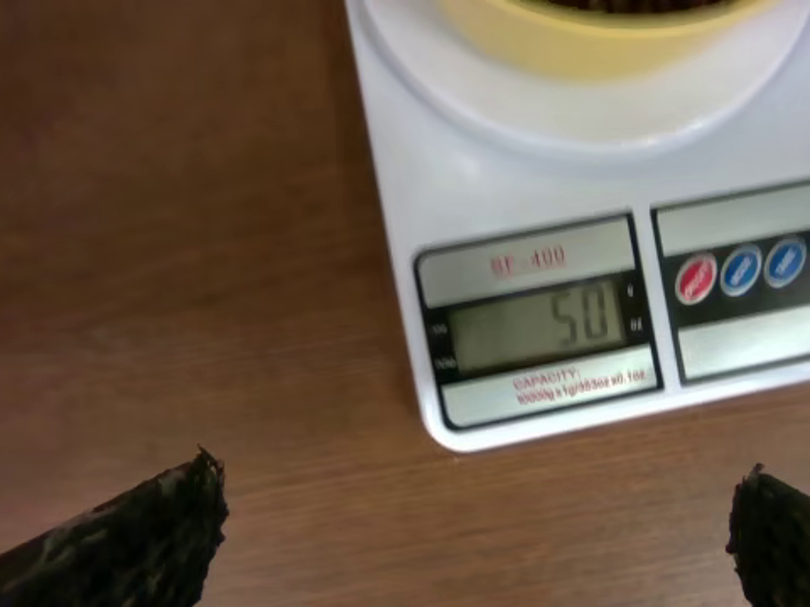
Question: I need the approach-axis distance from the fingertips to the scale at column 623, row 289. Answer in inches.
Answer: 3.2 inches

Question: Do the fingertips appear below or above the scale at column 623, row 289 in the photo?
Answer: below

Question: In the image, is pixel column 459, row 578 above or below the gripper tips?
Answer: below

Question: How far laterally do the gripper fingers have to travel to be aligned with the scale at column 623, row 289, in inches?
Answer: right 1.7 inches

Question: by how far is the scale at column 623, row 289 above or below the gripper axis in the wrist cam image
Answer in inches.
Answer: up 0.1 inches

